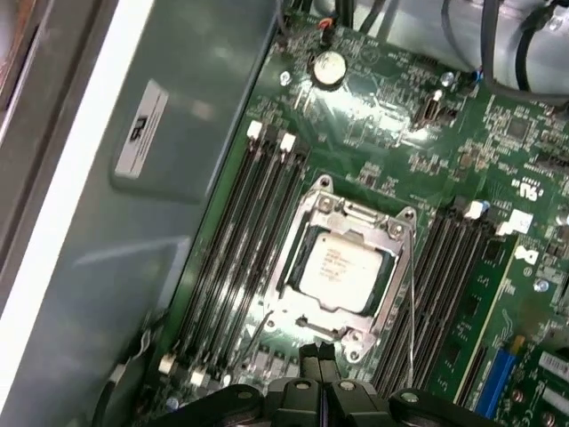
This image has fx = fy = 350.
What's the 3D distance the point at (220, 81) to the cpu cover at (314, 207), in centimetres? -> 9.0 cm
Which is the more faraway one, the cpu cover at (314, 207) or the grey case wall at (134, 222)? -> the cpu cover
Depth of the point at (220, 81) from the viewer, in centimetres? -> 16.5 cm
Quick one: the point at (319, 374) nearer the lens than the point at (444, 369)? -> yes
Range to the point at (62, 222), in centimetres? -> 7.2 cm
